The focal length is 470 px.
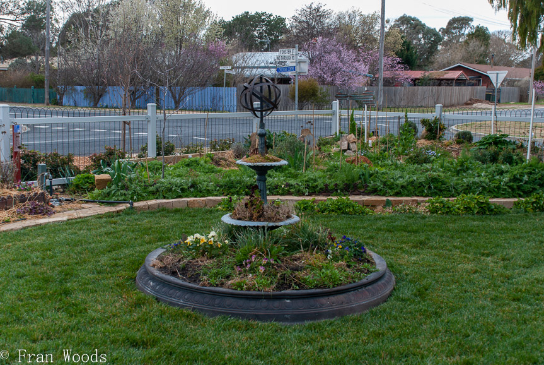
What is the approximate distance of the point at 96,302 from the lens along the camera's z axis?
3627mm

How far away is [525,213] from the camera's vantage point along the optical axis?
265 inches

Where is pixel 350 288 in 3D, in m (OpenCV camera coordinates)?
(0.62, 0.83, 3.69)

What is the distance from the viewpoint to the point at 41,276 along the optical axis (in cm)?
410

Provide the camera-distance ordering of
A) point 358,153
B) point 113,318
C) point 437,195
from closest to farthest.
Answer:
1. point 113,318
2. point 437,195
3. point 358,153

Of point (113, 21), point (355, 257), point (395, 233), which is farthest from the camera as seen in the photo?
point (113, 21)

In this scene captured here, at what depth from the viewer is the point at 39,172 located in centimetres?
684

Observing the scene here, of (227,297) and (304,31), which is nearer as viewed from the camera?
(227,297)

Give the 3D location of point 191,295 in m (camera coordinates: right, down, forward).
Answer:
(-0.62, 0.87, 3.63)

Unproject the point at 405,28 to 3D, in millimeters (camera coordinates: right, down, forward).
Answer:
(18999, -22016, 67125)

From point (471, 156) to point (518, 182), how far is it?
1.83 metres

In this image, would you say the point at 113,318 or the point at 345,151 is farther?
the point at 345,151

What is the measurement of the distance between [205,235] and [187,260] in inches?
12.0

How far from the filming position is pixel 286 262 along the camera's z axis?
400 centimetres

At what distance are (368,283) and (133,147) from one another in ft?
35.0

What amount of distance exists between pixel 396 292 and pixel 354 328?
0.79m

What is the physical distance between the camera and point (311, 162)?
9.27 m

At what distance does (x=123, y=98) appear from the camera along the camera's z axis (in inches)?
517

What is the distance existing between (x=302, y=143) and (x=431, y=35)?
210 ft

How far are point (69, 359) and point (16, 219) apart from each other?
3707mm

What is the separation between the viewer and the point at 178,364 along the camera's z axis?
282 cm

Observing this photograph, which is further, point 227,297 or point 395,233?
point 395,233

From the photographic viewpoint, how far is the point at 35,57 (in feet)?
149
